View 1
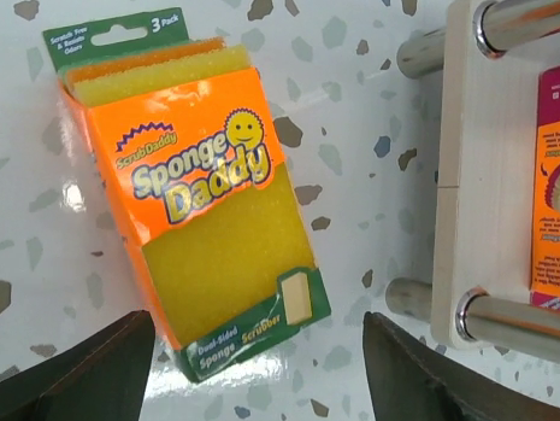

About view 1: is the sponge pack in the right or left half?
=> left
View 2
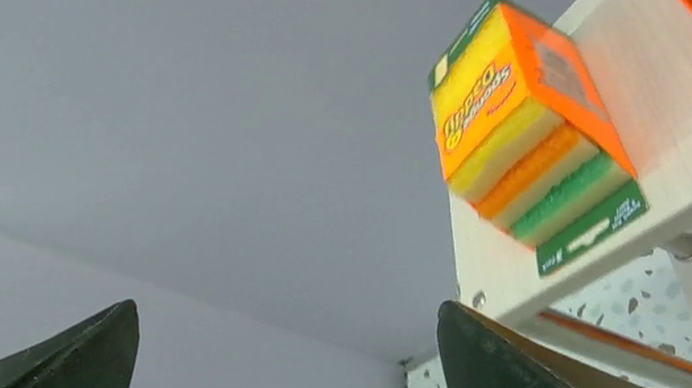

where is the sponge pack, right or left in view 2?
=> right
